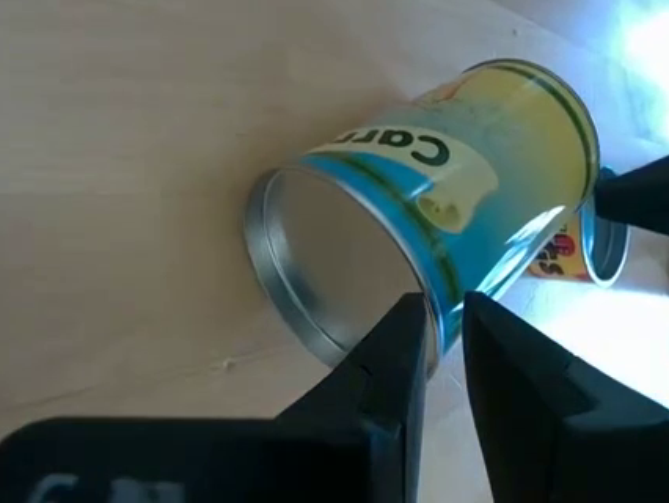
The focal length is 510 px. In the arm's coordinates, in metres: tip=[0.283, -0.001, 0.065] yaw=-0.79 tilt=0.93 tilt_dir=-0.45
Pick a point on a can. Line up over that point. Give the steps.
Can: at (432, 173)
Spot straight below the gripper: (244, 278)
Error right in the picture ≈ 0.013 m
Error up in the picture ≈ 0.031 m
Picture right, in the arm's axes = (cos(yaw), sin(yaw)) = (cos(-0.79), sin(-0.79)) = (0.704, -0.710)
Picture up, in the arm's axes = (-sin(yaw), cos(yaw)) = (0.710, 0.704)
Move = error right × picture right + error up × picture up = 0.013 × (0.704, -0.710) + 0.031 × (0.710, 0.704) = (0.031, 0.013) m
Goal = tip + move = (0.283, -0.001) + (0.031, 0.013) = (0.314, 0.012) m
Length of the move = √(0.031² + 0.013²) = 0.034 m
Lined up to begin with (within 0.02 m)? 0.034 ≥ 0.02, so no
